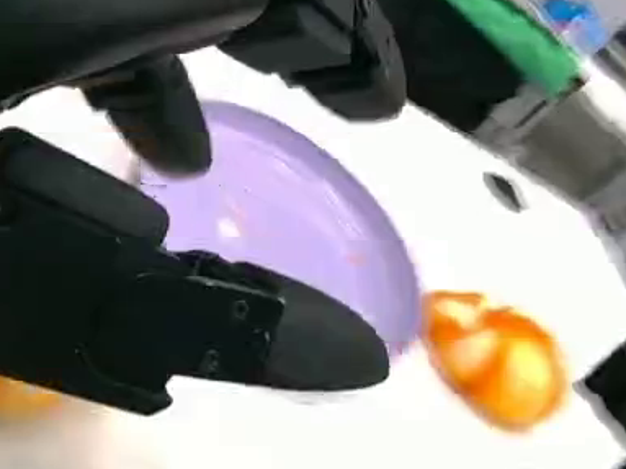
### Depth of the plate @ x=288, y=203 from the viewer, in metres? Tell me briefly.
The depth is 0.428 m.

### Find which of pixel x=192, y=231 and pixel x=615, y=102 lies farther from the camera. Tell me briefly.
pixel x=615, y=102

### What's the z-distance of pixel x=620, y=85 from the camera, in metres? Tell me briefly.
It's 1.481 m away.

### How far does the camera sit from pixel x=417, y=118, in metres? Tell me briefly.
Looks like 0.721 m.

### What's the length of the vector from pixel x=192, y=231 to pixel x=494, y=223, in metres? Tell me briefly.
About 0.393 m apart.

